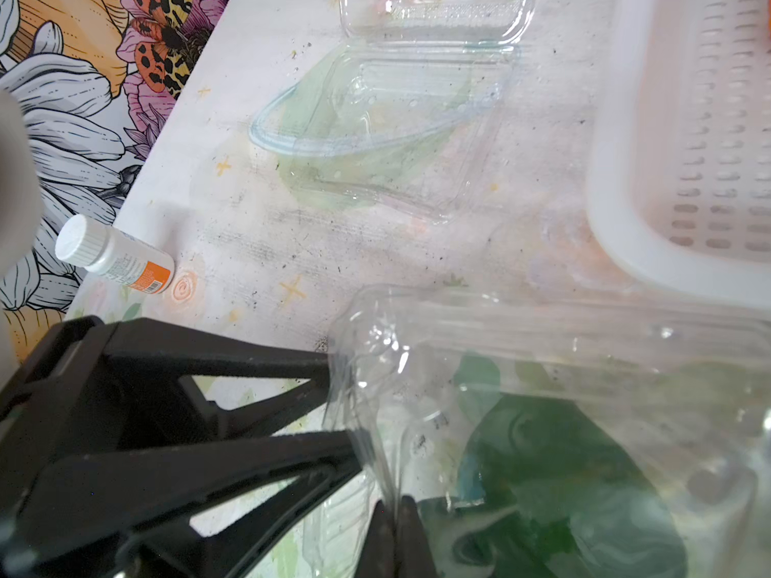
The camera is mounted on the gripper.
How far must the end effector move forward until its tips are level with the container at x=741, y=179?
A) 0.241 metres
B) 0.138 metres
B) 0.138 metres
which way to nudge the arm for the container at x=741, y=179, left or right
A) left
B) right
B) right
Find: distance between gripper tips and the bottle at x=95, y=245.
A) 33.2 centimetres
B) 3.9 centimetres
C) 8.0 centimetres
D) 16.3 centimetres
A) 33.2 centimetres
